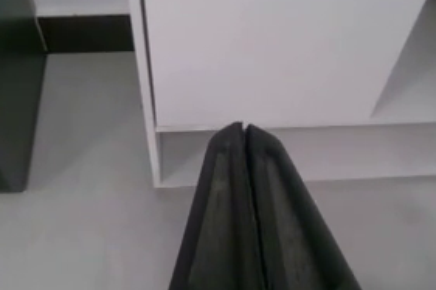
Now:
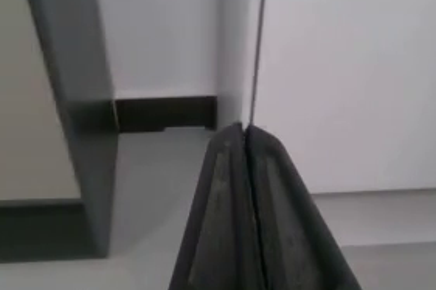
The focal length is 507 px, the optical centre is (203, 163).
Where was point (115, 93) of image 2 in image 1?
[36, 11]
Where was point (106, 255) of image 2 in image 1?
[23, 188]
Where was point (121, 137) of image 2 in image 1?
[50, 58]
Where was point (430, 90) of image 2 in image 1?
[352, 19]
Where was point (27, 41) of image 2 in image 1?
out of view
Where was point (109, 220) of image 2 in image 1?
[27, 152]
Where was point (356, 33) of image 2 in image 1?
out of view
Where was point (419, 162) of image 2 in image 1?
[347, 97]
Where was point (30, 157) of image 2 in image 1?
out of view
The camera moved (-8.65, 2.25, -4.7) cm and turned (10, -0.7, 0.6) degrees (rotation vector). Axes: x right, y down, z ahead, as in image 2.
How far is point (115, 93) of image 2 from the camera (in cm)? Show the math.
Same point in image 1: (36, 11)
Lens distortion: small
Corrected for the turn = (36, 11) rotated by (-10, 0.7, -0.6) degrees = (48, 106)
Disparity in x = 48 - 115 = -67 px
Pixels from centre = 48 - 203 = -155 px
Depth = (focal length × move right - pixels from centre × move ahead) / disparity = (507 × (-8.65) - (-155) × (-4.7)) / (-67) = (-4385.55 - 728.5) / (-67) = -5114.05 / (-67) = 76.3 cm
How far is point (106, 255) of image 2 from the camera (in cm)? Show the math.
Same point in image 1: (23, 188)
Lens distortion: small
Corrected for the turn = (23, 188) rotated by (-10, 0.7, -0.6) degrees = (26, 280)
Disparity in x = 26 - 106 = -80 px
Pixels from centre = 26 - 203 = -177 px
Depth = (focal length × move right - pixels from centre × move ahead) / disparity = (507 × (-8.65) - (-177) × (-4.7)) / (-80) = (-4385.55 - 831.9) / (-80) = -5217.45 / (-80) = 65.2 cm
